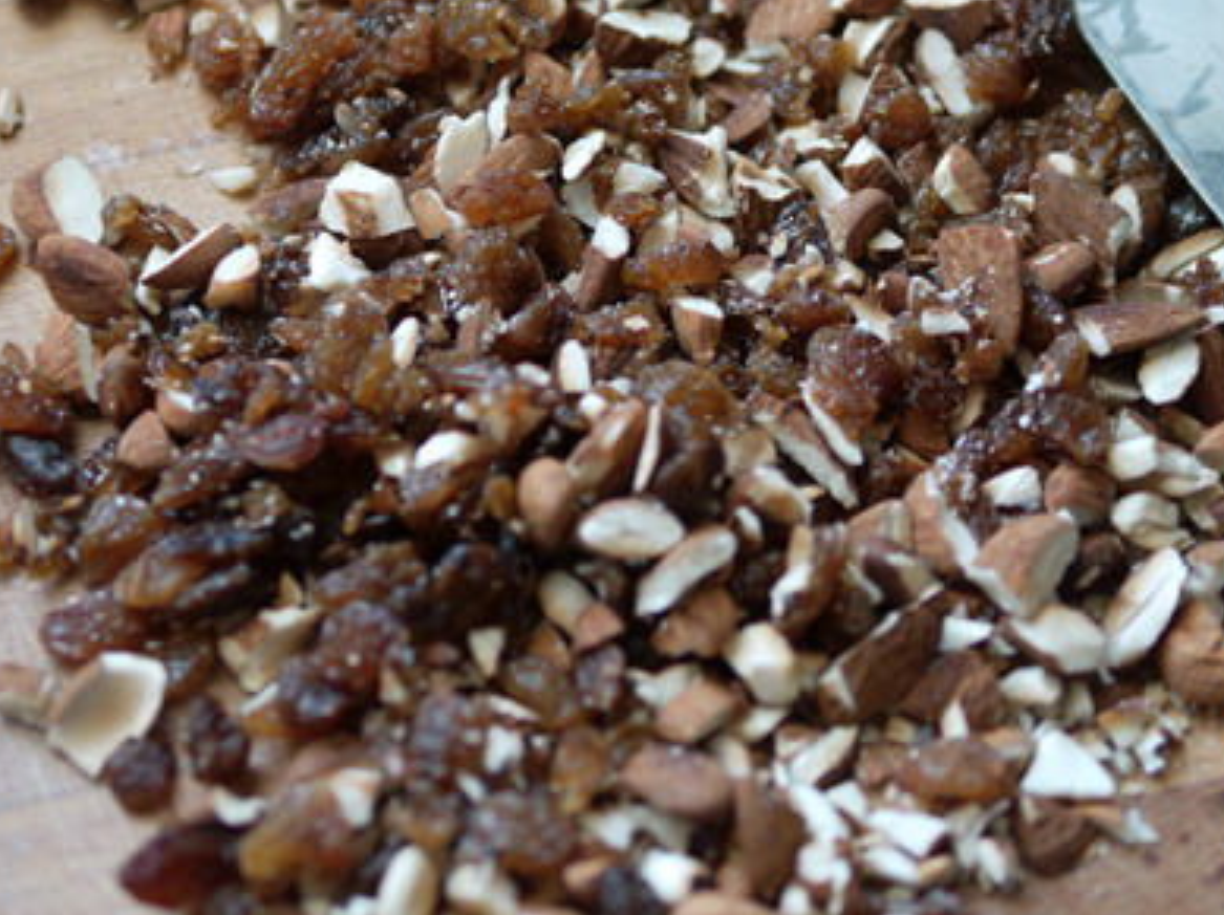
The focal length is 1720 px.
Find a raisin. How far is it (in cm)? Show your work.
Pixel: (303, 844)
Edges: (240, 866), (353, 828)
Apparent size = sqrt((353 - 240)^2 + (866 - 828)^2) = 119 px
True size: about 1.3 cm
Depth = focal length * true size / apparent size = 1720 * 1.3 / 119 = 18.8 cm
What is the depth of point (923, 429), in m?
0.222
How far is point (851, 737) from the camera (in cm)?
20.2
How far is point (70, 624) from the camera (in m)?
0.206
